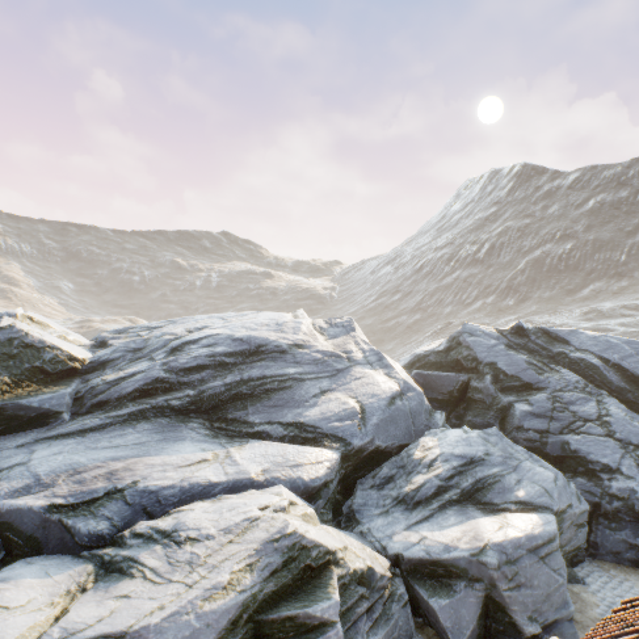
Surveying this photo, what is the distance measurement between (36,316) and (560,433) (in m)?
23.8

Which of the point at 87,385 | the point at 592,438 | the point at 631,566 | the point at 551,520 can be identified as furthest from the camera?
the point at 87,385

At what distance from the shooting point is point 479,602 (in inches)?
370

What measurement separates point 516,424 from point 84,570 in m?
14.8

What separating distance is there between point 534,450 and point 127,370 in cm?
1602

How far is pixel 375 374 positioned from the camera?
17369 millimetres

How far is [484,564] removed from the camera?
9561 mm

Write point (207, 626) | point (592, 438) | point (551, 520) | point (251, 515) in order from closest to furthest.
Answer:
1. point (207, 626)
2. point (251, 515)
3. point (551, 520)
4. point (592, 438)

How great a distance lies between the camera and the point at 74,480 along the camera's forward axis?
37.0 ft

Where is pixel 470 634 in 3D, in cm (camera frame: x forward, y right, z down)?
(916, 348, 726)

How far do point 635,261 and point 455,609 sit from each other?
82648mm

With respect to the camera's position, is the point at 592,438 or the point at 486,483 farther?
the point at 592,438

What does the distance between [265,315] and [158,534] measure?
45.1 ft

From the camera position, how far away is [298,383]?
656 inches

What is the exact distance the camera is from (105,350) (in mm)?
19644

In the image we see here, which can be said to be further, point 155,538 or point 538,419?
point 538,419

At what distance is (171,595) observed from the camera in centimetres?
694

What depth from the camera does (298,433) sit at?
14084 mm

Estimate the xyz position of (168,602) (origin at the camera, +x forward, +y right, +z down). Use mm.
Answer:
(6793, -2389, 4559)

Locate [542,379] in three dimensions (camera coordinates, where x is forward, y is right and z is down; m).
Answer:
(17.68, 9.86, 2.71)

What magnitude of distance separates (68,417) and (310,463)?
9326mm

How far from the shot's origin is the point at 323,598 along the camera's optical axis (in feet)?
24.1

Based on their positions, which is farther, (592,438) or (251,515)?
(592,438)
